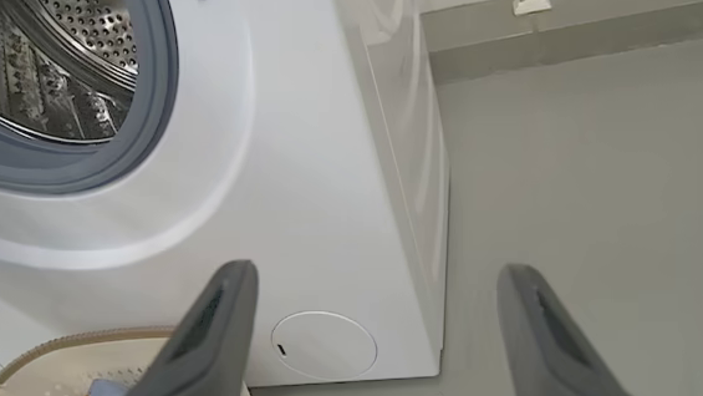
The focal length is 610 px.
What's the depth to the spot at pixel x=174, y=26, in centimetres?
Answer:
45 centimetres.
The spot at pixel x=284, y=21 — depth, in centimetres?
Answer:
41 centimetres.
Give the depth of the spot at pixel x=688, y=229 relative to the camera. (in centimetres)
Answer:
70 centimetres.
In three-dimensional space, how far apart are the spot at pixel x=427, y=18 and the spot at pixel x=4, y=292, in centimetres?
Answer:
96 centimetres.
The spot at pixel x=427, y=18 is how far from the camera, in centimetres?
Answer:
128 centimetres.
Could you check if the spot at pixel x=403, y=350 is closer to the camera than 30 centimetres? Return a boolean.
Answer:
False
